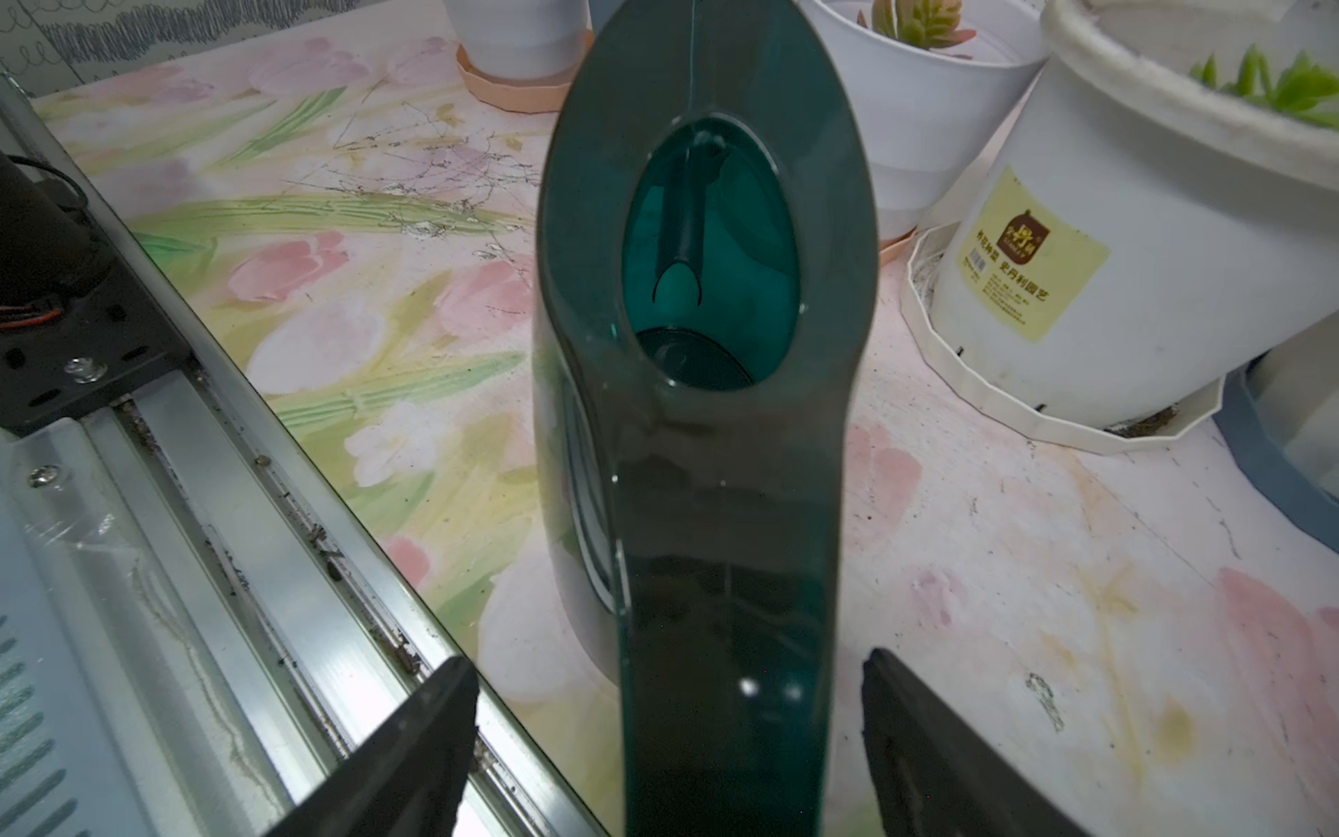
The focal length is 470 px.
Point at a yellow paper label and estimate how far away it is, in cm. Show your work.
Position in the image: (1029, 259)
Endpoints: (976, 221), (1073, 299)
Size in the image = sqrt((1073 - 976)^2 + (299 - 221)^2) = 124 px
Physical size: about 5.6 cm
Distance = focal length * physical size / size in the image = 470 * 5.6 / 124 = 21.2 cm
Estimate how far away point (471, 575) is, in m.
0.20
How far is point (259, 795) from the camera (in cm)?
15.2
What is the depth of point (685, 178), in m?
0.11
